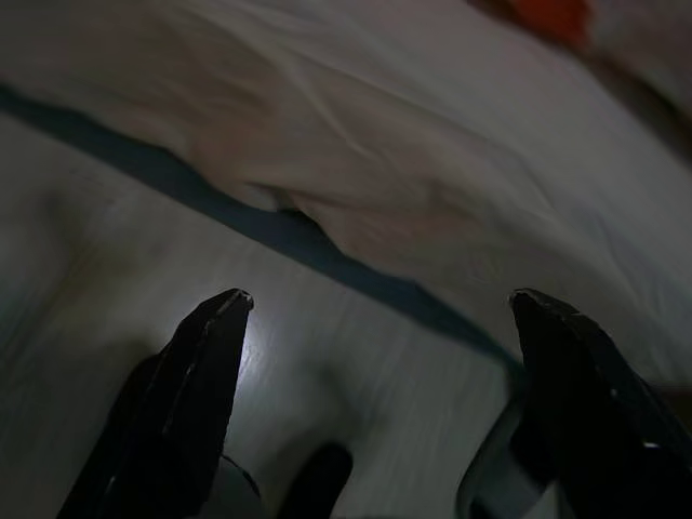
Operator: How far is point x=320, y=396 from me, looking through this camera?
A. 25.3 in
B. 99.8 in
C. 12.7 in
D. 50.2 in
Robot: A
Operator: How far is point x=354, y=238 from me, looking through this camera?
A. 12.0 in
B. 17.5 in
Robot: B
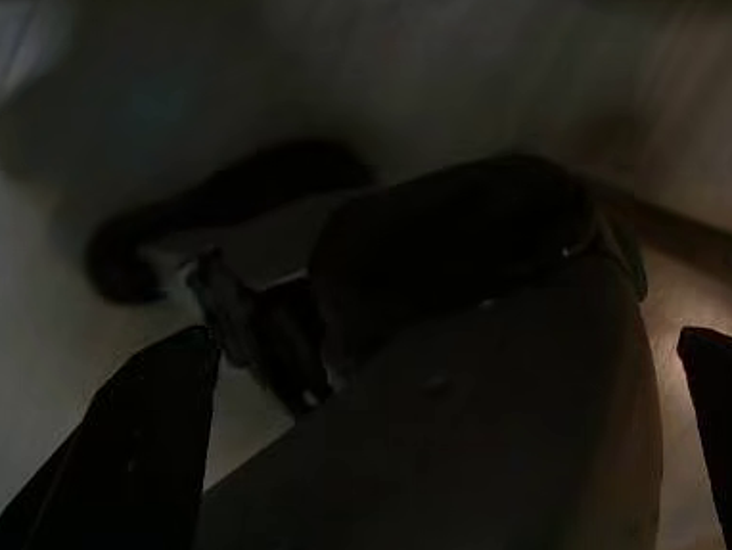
Operator: How far is point x=104, y=284 from me, looking through this camera?
A. 41.4 in
B. 21.0 in
Robot: B
Operator: How far is point x=102, y=273 from me, looking through this camera?
A. 12.9 in
B. 20.9 in
Robot: B
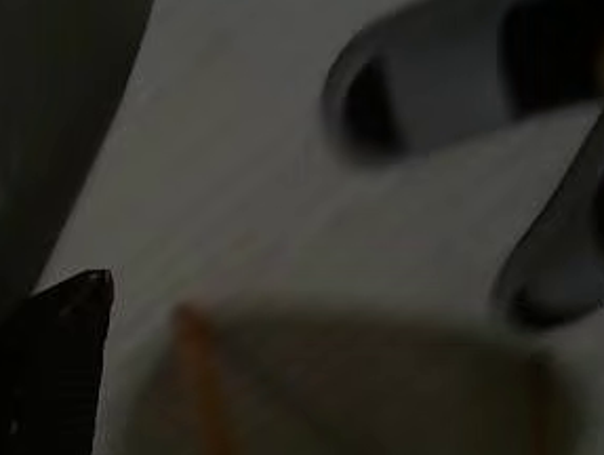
Operator: How far is point x=144, y=251 from me, looking through this camera?
A. 6.8 in
B. 13.3 in
C. 25.9 in
Robot: C
Operator: How far is point x=584, y=152 from me, looking through this camera?
A. 16.1 in
B. 36.7 in
C. 24.3 in
D. 55.4 in
Robot: C
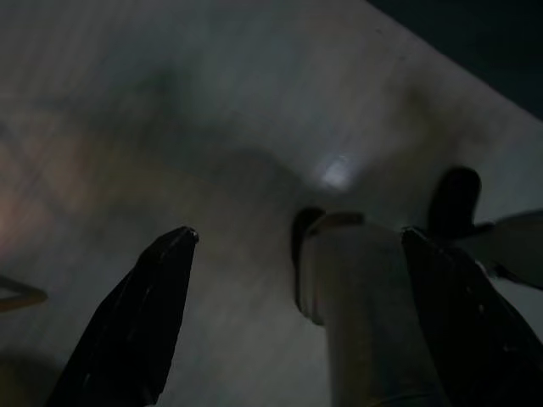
Operator: How far is point x=120, y=104 from me, looking through this camera?
A. 40.7 in
B. 23.5 in
Robot: B
Operator: How far is point x=209, y=137 from me, looking through this camera?
A. 23.6 in
B. 13.9 in
Robot: A
